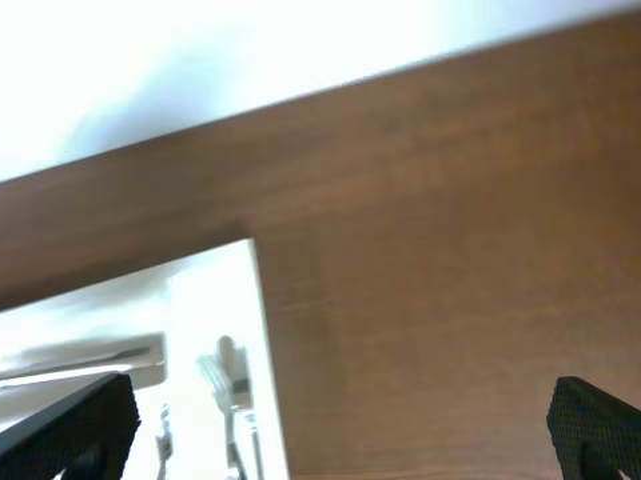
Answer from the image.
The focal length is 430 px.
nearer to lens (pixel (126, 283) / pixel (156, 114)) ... Pixel (126, 283)
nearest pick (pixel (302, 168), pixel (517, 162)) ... Pixel (517, 162)
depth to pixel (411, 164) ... 17 in
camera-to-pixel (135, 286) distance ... 17 in
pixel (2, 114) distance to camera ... 19 in
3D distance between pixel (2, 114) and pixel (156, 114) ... 6 in
